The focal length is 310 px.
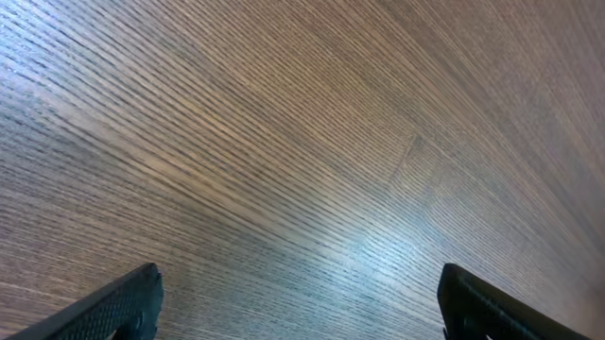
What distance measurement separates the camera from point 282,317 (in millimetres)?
164

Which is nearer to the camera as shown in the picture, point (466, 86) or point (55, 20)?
point (55, 20)

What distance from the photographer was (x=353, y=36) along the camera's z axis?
16.6 centimetres

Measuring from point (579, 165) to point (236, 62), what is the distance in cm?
34.1

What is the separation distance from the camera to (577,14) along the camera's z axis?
0.265m

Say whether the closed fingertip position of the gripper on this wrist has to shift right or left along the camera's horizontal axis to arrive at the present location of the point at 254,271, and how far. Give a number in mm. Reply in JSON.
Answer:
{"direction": "left", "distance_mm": 23}

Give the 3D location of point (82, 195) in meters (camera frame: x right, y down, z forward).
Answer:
(-0.086, 0.009, 0.118)

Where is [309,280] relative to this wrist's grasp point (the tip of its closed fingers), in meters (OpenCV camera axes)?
(0.005, 0.027, 0.074)

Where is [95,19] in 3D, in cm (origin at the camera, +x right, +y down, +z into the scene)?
(-7.8, -5.7, 11.4)

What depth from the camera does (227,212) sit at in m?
0.145

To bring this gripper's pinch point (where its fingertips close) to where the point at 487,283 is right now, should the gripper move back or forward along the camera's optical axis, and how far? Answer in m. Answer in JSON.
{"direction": "back", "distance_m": 0.018}

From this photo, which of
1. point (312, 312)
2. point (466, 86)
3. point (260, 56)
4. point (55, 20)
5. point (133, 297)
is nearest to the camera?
point (133, 297)

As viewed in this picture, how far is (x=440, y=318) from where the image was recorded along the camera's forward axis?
0.736 feet

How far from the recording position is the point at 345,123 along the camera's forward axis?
169 millimetres

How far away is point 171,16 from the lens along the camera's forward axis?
126 mm

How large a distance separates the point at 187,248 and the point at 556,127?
31.4 centimetres

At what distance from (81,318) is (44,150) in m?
0.079

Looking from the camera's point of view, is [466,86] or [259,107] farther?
[466,86]

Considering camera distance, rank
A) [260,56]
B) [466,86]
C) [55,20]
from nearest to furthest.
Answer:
[55,20] → [260,56] → [466,86]

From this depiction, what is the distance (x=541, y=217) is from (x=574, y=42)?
15.7cm

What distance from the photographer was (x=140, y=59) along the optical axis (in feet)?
0.402

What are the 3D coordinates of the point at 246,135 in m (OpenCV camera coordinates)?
(-0.027, -0.017, 0.145)

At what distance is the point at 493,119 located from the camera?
228mm

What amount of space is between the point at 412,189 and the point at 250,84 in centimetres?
12.1

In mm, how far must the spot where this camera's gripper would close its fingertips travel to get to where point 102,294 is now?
52

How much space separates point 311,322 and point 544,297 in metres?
0.258

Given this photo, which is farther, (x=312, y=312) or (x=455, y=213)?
(x=455, y=213)
